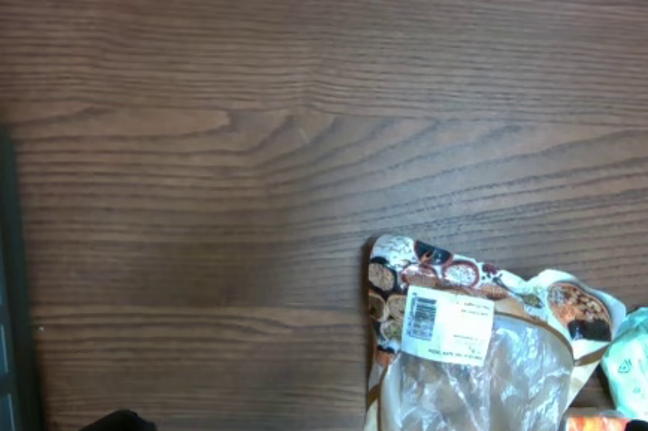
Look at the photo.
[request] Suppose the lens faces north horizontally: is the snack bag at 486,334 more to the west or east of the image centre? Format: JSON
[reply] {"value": "east"}
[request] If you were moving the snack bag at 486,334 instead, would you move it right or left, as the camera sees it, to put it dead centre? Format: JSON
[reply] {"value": "left"}
